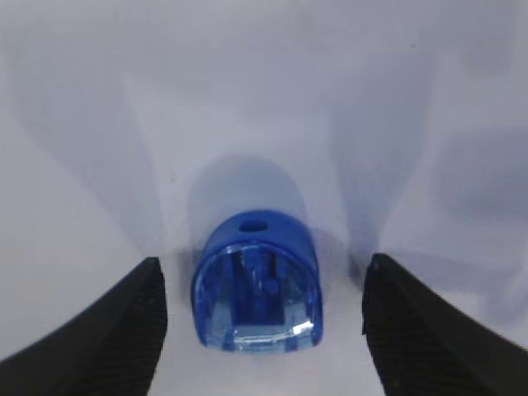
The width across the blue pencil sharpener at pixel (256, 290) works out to 34 mm.
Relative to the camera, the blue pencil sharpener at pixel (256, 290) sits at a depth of 111 mm.
